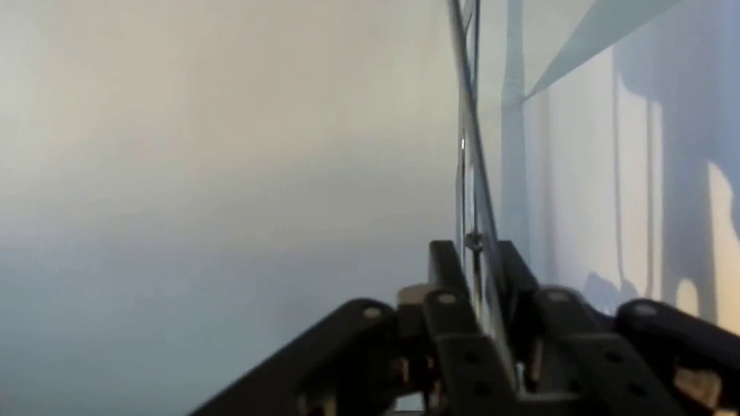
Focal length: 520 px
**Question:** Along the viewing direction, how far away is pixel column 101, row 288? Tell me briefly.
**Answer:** I'd estimate 471 mm.

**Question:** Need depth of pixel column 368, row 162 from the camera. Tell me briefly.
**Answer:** Roughly 438 mm from the viewpoint.

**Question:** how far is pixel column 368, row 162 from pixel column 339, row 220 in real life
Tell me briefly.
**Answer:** About 55 mm apart.

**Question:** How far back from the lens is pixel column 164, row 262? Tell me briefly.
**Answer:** Approximately 464 mm.

